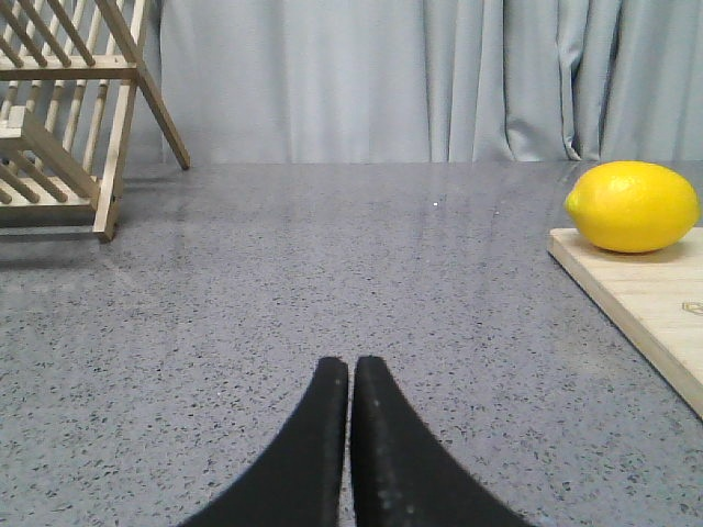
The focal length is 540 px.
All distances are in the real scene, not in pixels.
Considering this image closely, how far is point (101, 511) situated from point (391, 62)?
630 mm

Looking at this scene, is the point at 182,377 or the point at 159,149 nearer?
the point at 182,377

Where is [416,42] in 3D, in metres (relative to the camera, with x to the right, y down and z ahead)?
(0.085, -0.263, 0.717)

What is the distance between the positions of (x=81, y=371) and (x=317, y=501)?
0.901ft

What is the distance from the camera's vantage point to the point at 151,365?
0.301m

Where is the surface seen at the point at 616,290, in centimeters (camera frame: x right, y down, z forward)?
(16.4, 3.0, 33.9)

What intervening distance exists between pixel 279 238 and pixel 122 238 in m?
0.142

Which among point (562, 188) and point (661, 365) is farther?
point (562, 188)

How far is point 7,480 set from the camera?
0.225 meters

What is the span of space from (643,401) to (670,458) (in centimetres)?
3.8

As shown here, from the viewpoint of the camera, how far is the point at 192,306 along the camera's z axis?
1.195 ft

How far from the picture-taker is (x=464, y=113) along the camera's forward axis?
29.23 inches

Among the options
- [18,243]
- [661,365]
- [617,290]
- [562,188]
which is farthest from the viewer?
[562,188]

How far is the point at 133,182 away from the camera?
0.675 meters

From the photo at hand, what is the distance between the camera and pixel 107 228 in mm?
475

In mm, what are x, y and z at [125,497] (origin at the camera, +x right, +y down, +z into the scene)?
(-89, 101, 215)

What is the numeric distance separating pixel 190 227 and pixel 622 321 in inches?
14.71

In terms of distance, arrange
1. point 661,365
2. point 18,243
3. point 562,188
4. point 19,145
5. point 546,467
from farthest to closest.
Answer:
point 562,188 → point 18,243 → point 19,145 → point 661,365 → point 546,467

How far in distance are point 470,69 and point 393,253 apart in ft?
1.242

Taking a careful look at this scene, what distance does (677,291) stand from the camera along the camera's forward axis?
1.100 feet

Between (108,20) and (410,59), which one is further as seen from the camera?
(410,59)

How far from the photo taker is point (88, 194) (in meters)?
0.464

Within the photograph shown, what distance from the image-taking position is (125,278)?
40.9 centimetres
